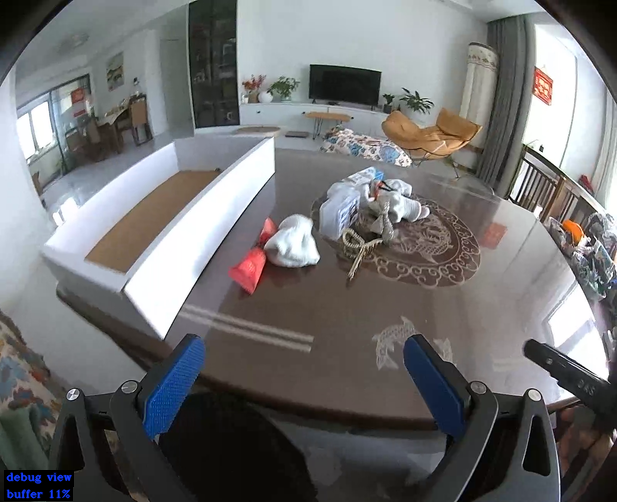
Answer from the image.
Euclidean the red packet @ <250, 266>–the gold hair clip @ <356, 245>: 172 millimeters
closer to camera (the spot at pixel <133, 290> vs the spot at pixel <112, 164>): The spot at pixel <133, 290>
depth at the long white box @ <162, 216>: 442 millimeters
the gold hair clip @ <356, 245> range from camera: 373 millimeters
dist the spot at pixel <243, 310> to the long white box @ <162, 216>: 319 millimeters
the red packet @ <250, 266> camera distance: 312 millimeters
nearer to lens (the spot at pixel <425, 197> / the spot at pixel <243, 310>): The spot at pixel <243, 310>
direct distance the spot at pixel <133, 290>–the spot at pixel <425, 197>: 625 millimeters
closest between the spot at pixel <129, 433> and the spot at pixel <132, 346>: The spot at pixel <129, 433>
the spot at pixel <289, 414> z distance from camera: 220 millimeters
